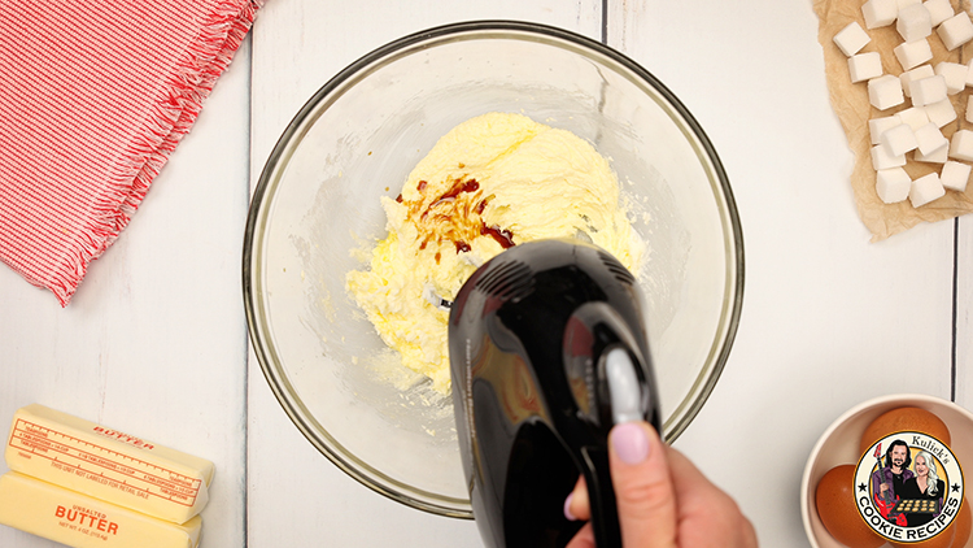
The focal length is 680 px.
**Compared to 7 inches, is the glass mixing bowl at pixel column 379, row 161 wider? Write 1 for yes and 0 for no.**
1

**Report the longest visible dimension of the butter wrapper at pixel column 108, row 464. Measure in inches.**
around 4.7 inches

